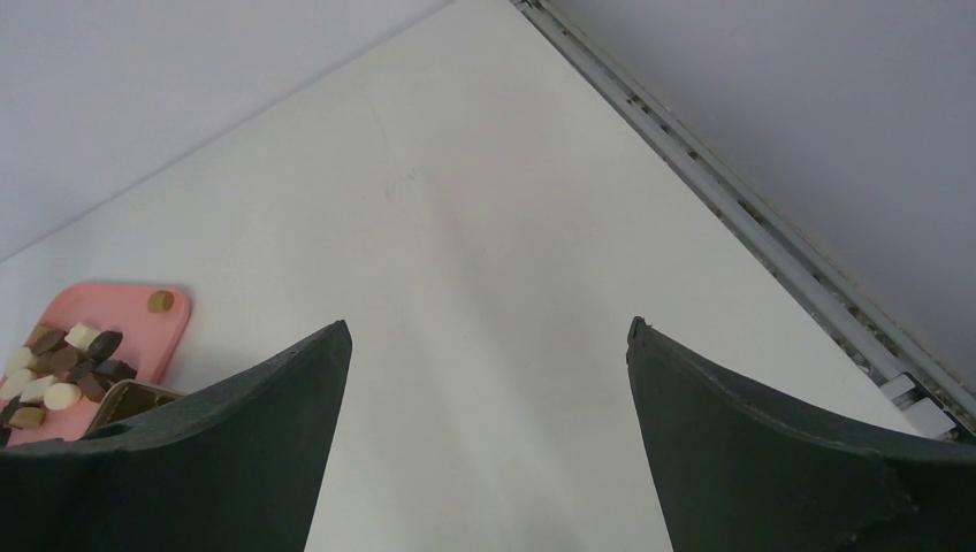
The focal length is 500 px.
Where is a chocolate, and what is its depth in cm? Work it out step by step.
Position in the image: (48, 344)
Endpoints: (30, 349), (65, 335)
Size in the image = √((65 − 30)² + (349 − 335)²) = 38 px
True size ≈ 4.1 cm
Depth = focal length × true size ÷ size in the image = 500 × 4.1 ÷ 38 = 53.9 cm
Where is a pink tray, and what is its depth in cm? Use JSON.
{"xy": [103, 305], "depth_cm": 57.3}
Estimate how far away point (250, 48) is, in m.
0.602
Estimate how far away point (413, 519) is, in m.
0.367
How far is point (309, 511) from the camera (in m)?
0.115
